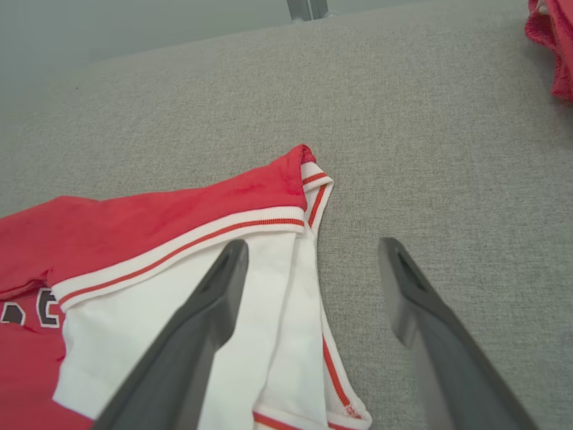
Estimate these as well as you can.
The distance from the camera to the point at (318, 326) is 167 millimeters.
The point at (412, 103) sits deeper in the scene than the point at (138, 380), by 180 millimeters.
The camera sees the point at (160, 258) at a depth of 201 millimeters.
